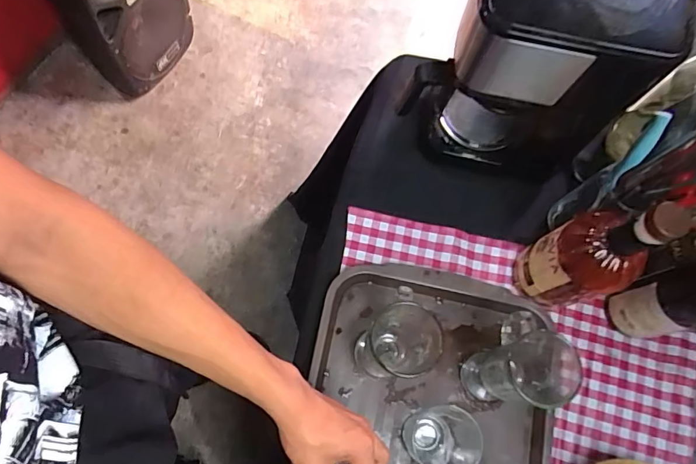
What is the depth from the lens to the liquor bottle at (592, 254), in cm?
52.6
